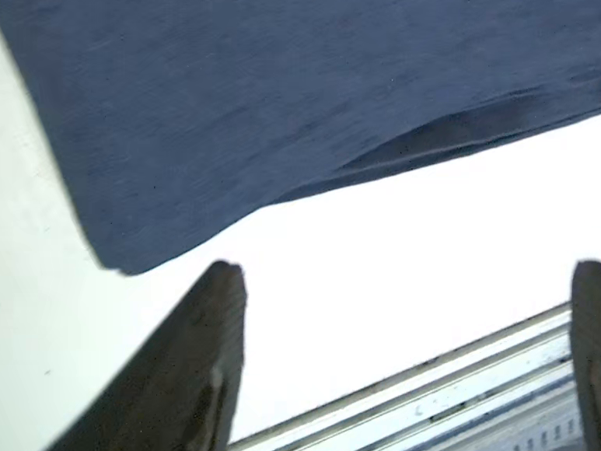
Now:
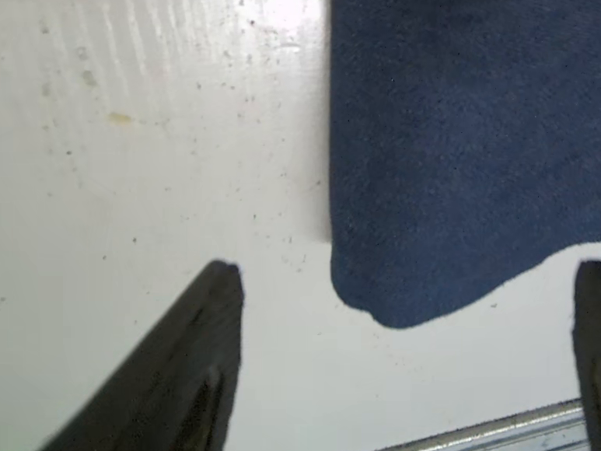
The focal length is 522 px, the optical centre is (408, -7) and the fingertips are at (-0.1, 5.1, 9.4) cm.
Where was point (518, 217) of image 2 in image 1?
[201, 165]
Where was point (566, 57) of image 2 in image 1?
[167, 28]
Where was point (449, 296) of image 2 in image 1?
[172, 243]
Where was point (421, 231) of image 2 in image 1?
[102, 182]
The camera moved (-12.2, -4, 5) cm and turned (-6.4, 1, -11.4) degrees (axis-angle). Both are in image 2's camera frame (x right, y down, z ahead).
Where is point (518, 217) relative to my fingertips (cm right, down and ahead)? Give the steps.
In image 1: (201, 165)
Lens distortion: small
Without the rotation = (201, 165) rotated by (6.4, -1, 11.4) degrees = (172, 60)
Shift in x = 172 - 518 = -346 px
Pixels from centre = 172 - 408 = -236 px
Depth = (focal length * move right - pixels from centre * move ahead) / shift = (522 * (-12.2) - (-236) * 5) / (-346) = (-6368.4 - (-1180)) / (-346) = -5188.4 / (-346) = 15.0 cm
Right of the camera ~ 3.1 cm
Down from the camera ~ 6.0 cm
From the fingertips = (right, down, depth) - fingertips = (3.1, 6.0, 15.0) - (-0.1, 5.1, 9.4) = (3.2, 0.9, 5.6) cm
Would the fingertips close on that exact spot? no
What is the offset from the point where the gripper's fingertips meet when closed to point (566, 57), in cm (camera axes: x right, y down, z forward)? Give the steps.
In image 1: (167, 28)
Lens distortion: small
Without the rotation = (167, 28) rotated by (6.4, -1, 11.4) degrees = (159, -80)
Shift in x = 159 - 566 = -407 px
Pixels from centre = 159 - 408 = -249 px
Depth = (focal length * move right - pixels from centre * move ahead) / shift = (522 * (-12.2) - (-249) * 5) / (-407) = (-6368.4 - (-1245)) / (-407) = -5123.4 / (-407) = 12.6 cm
Right of the camera = (x - centre x) * depth / focal length = (566 - 408) * 12.6 / 522 = 3.8 cm
Down from the camera = (y - centre y) * depth / focal length = (57 - (-7)) * 12.6 / 522 = 1.5 cm
From the fingertips = (right, down, depth) - fingertips = (3.8, 1.5, 12.6) - (-0.1, 5.1, 9.4) = (3.9, -3.6, 3.2) cm
Would the fingertips close on that exact spot? no
